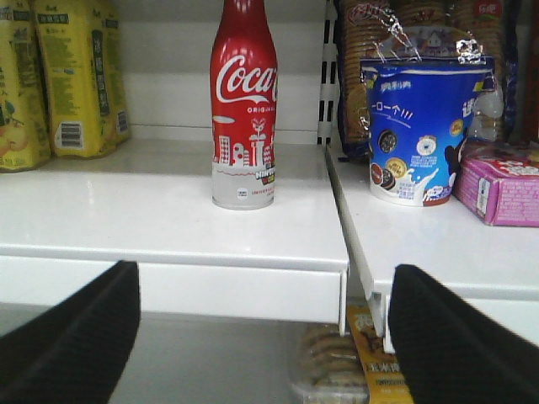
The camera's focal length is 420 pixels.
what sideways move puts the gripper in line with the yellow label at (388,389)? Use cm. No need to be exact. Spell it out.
right: thirteen centimetres
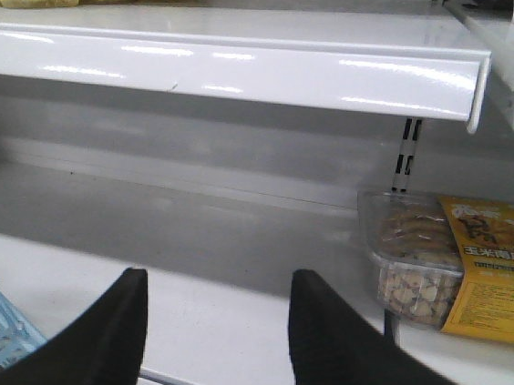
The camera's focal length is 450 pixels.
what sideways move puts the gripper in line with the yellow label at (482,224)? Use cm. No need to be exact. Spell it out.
right: twenty-seven centimetres
